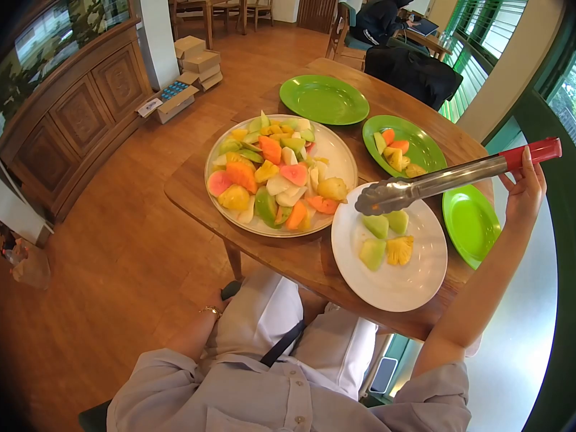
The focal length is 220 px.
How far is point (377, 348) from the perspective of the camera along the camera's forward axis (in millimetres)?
716

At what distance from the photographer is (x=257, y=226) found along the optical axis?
12.75 inches

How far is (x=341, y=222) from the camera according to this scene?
319 mm

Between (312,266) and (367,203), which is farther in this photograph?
(312,266)

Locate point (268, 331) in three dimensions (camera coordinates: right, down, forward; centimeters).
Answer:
(-4.5, 24.8, 43.0)

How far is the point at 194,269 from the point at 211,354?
72.1cm

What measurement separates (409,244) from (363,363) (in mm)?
339

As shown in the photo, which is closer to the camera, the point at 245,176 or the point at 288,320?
the point at 245,176

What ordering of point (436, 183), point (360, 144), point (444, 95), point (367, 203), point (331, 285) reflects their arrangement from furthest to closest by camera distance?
point (444, 95) → point (360, 144) → point (331, 285) → point (367, 203) → point (436, 183)

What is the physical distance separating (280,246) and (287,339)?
25.6 centimetres

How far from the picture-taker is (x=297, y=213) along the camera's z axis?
0.296 meters

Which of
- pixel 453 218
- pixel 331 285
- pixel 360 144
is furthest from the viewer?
pixel 360 144

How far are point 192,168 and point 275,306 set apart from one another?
1.133 ft

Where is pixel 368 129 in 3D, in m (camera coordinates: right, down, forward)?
(0.173, -0.188, 0.431)

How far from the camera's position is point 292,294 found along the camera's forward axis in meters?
0.541

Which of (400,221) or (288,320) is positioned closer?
(400,221)

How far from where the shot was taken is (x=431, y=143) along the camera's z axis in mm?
427

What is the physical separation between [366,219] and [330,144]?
16.3 cm

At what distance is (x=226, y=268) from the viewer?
1039 millimetres

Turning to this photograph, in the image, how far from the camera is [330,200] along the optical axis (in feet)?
1.083

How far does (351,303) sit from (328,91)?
46.5 cm

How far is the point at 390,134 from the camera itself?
43.9cm

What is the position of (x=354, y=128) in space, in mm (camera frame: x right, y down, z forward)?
(150, -199, 461)
